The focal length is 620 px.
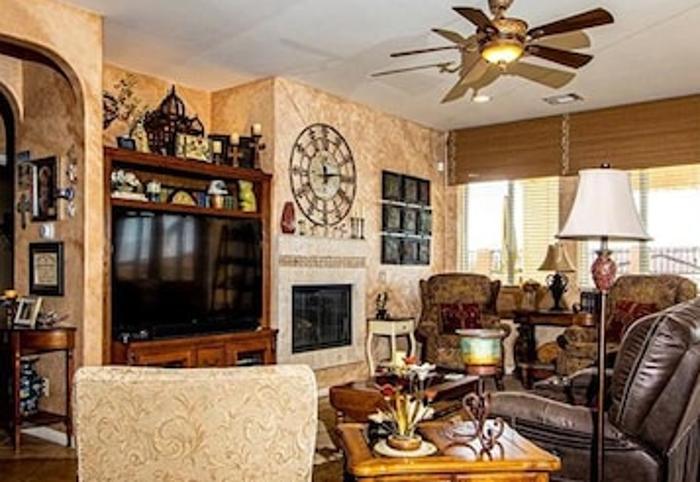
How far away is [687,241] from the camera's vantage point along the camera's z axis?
6.12m

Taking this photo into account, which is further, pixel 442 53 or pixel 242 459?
pixel 442 53

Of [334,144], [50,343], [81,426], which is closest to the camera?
[81,426]

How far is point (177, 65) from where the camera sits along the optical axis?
544 centimetres

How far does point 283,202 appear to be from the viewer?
5646 millimetres

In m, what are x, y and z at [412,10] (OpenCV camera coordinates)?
(0.42, -1.51, 4.10)

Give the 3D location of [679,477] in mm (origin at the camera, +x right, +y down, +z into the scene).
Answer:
(1531, 1097, 2810)

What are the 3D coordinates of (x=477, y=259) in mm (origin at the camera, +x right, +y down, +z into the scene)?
(1565, 231, 7549)

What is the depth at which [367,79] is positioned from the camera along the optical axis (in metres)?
5.64

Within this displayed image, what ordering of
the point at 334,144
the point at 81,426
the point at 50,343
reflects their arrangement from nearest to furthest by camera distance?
the point at 81,426 < the point at 50,343 < the point at 334,144

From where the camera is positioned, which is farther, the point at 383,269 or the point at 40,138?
the point at 383,269

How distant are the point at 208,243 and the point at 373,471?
11.5 feet

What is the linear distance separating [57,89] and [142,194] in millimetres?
909

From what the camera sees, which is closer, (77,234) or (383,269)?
(77,234)

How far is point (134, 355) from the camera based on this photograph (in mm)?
4329

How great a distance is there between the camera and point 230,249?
5306mm

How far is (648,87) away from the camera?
5.75 metres

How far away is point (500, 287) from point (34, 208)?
4.73 meters

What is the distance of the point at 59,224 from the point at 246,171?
156 centimetres

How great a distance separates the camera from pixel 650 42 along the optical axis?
4.59 meters

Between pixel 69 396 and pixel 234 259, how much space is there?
5.44ft

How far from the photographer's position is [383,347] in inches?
264

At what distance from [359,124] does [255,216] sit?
169cm
